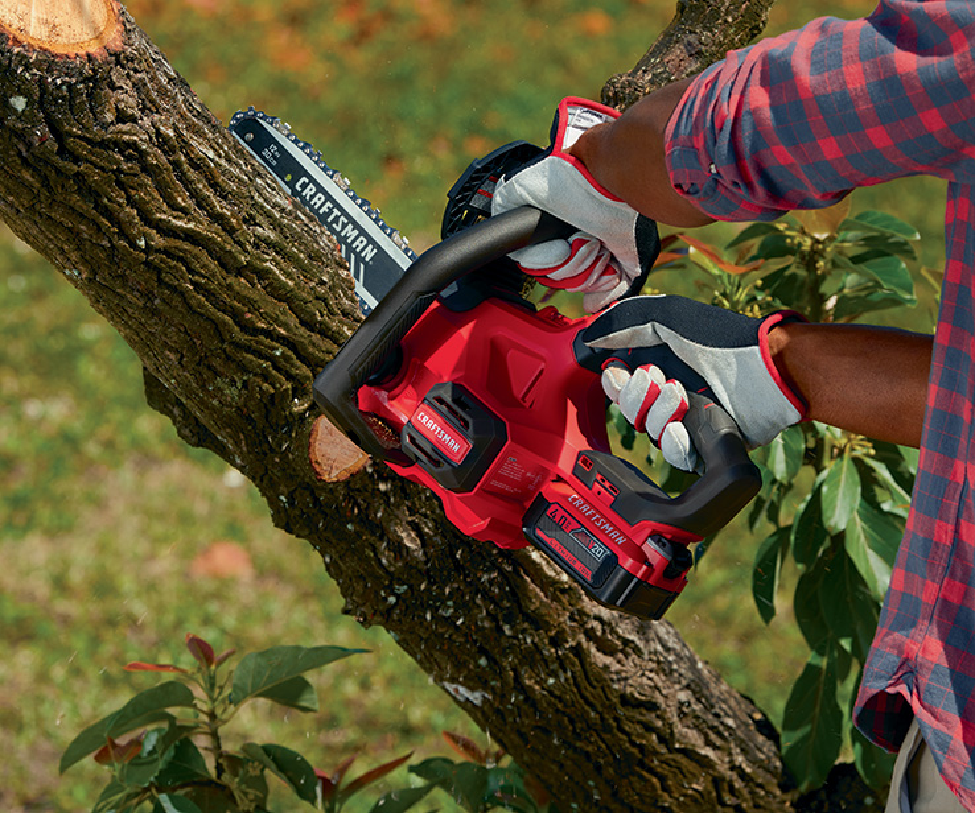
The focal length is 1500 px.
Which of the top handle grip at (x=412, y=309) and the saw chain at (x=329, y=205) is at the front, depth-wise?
The top handle grip is the nearer one.
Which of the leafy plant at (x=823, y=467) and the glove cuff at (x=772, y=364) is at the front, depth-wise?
The glove cuff is the nearer one.
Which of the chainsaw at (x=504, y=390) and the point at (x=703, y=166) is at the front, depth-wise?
The point at (x=703, y=166) is the nearer one.
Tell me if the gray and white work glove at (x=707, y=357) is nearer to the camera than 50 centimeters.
No.
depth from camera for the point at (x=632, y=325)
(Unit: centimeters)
The camera is 111.0 centimeters from the point at (x=632, y=325).
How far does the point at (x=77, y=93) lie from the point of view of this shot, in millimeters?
It's about 1132 millimeters away.
